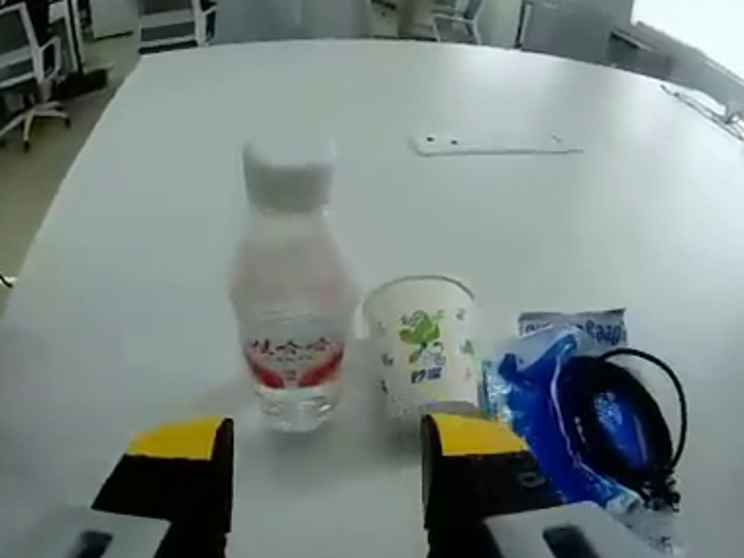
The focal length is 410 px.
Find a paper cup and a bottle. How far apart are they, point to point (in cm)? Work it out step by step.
Paper cup: pixel (423, 315), depth ≈ 22.8 cm
Bottle: pixel (291, 289), depth ≈ 15.2 cm
Offset across the image ≈ 7.2 cm
Depth offset = 22.8 − 15.2 = 7.6 cm
Distance = √(offset across the image² + depth offset²) = √(7.2² + 7.6²) = 10.5 cm
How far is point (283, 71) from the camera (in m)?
0.738
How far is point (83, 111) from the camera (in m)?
2.520
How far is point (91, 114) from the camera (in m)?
2.468
